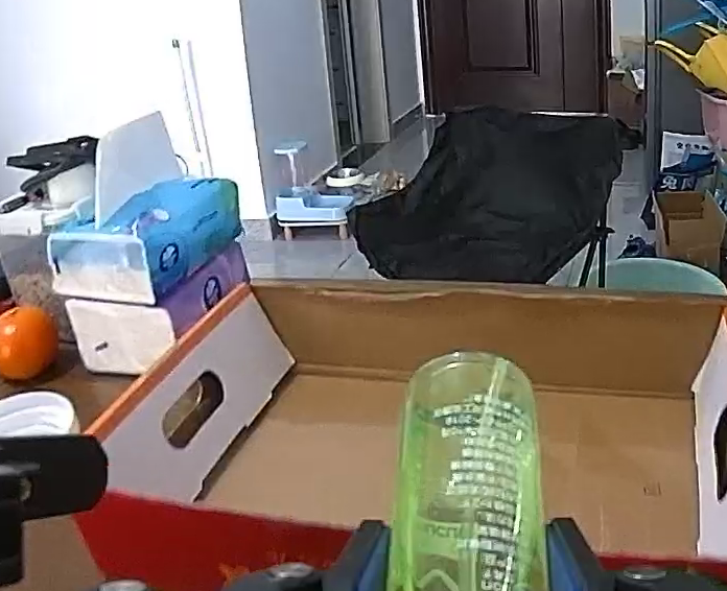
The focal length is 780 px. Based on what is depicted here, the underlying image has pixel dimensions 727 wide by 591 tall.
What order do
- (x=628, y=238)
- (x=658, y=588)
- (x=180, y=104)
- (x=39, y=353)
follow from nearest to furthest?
1. (x=658, y=588)
2. (x=39, y=353)
3. (x=628, y=238)
4. (x=180, y=104)

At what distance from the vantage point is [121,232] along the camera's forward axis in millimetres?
539

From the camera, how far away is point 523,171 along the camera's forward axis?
5.796ft

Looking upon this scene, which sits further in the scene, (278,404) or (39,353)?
(39,353)

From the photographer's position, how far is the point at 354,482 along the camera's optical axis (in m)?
0.442

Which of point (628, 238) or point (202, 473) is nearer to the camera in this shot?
point (202, 473)

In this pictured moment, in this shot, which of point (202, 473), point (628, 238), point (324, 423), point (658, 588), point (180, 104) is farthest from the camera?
point (180, 104)

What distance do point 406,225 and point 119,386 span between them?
48.79 inches

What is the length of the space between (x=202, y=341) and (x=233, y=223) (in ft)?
0.580

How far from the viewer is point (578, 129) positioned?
1690mm

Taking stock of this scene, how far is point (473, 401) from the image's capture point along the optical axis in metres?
0.150

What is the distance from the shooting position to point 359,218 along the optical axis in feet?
5.666

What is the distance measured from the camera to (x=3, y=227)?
0.632 m

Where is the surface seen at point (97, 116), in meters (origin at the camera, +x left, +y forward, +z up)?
(1.131, 3.097, 0.759)

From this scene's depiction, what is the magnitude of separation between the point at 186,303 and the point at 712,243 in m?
1.933

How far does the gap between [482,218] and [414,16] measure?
3235 mm

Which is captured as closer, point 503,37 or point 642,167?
point 642,167

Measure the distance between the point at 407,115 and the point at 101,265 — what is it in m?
4.317

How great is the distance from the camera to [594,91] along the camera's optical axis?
14.788 feet

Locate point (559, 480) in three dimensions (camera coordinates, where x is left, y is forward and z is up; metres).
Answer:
(-0.108, 0.416, -0.103)

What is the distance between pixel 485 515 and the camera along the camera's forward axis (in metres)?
0.126

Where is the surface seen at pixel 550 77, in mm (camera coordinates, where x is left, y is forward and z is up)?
(-1121, 4569, 1355)

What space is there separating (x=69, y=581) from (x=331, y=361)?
0.241m
